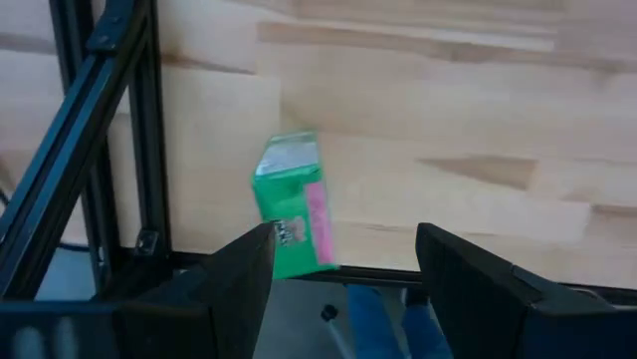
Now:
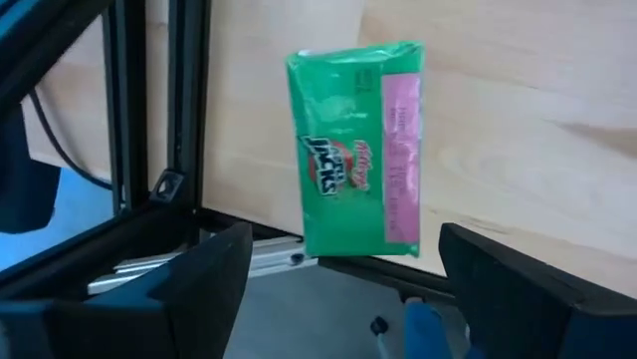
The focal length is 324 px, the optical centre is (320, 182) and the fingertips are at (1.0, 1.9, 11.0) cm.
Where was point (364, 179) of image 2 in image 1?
[302, 235]
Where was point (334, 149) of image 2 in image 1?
[285, 223]
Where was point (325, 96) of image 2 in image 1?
[277, 200]
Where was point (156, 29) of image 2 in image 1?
[119, 118]
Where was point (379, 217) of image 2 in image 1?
[313, 253]
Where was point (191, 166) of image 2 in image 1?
[161, 223]
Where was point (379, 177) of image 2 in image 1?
[310, 233]
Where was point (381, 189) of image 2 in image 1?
[311, 239]
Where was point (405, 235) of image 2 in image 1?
[327, 259]
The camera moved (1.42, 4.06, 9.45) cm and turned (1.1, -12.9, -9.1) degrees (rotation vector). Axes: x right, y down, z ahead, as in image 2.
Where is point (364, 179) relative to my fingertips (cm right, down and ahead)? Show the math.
Match in image 1: (302, 235)
Lens distortion: small
Corrected for the turn = (302, 235) rotated by (-1.1, 12.9, 9.1) degrees = (366, 244)
Shift in y = 244 − 179 = 65 px
Pixels from centre = 244 − 182 = 62 px
Depth = (focal length × move down − pixels from centre × move ahead) ÷ shift = (324 × 4.06 − 62 × 9.45) ÷ 65 = (1315.44 − 585.9) ÷ 65 = 729.54 ÷ 65 = 11.2 cm
Right of the camera = (x − centre x) × depth ÷ focal length = (364 − 320) × 11.2 ÷ 324 = 1.5 cm
Down from the camera = (y − centre y) × depth ÷ focal length = (179 − 182) × 11.2 ÷ 324 = -0.1 cm
From the fingertips = (right, down, depth) − fingertips = (1.5, -0.1, 11.2) − (1.0, 1.9, 11.0) = (0.5, -2.0, 0.2) cm
Between the fingers? maybe
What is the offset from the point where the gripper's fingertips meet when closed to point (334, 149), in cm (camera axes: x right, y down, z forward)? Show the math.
Match in image 1: (285, 223)
Lens distortion: small
Corrected for the turn = (285, 223) rotated by (-1.1, 12.9, 9.1) degrees = (351, 229)
Shift in y = 229 − 149 = 80 px
Pixels from centre = 229 − 182 = 47 px
Depth = (focal length × move down − pixels from centre × move ahead) ÷ shift = (324 × 4.06 − 47 × 9.45) ÷ 80 = (1315.44 − 444.15) ÷ 80 = 871.29 ÷ 80 = 10.9 cm
Right of the camera = (x − centre x) × depth ÷ focal length = (334 − 320) × 10.9 ÷ 324 = 0.5 cm
Down from the camera = (y − centre y) × depth ÷ focal length = (149 − 182) × 10.9 ÷ 324 = -1.1 cm
From the fingertips = (right, down, depth) − fingertips = (0.5, -1.1, 10.9) − (1.0, 1.9, 11.0) = (-0.5, -3.0, -0.1) cm
Between the fingers? no
